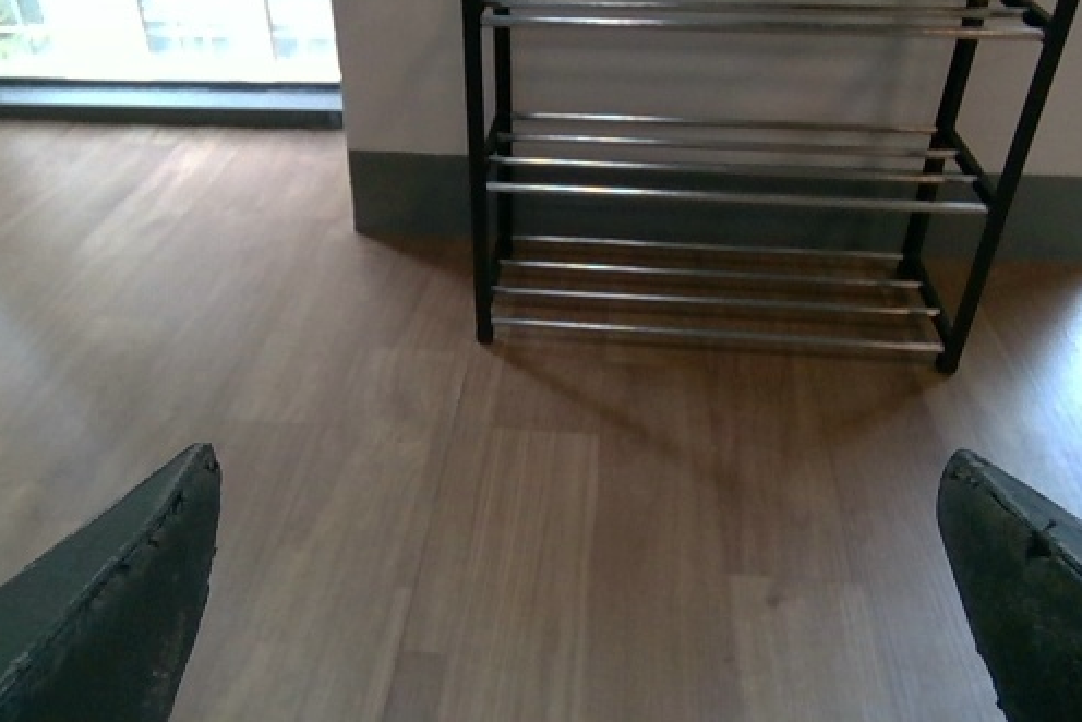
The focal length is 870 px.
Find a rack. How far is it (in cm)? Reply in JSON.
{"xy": [864, 299], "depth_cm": 99.7}
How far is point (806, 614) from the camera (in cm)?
66.3
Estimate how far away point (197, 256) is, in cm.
112.5
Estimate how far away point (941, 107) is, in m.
0.982
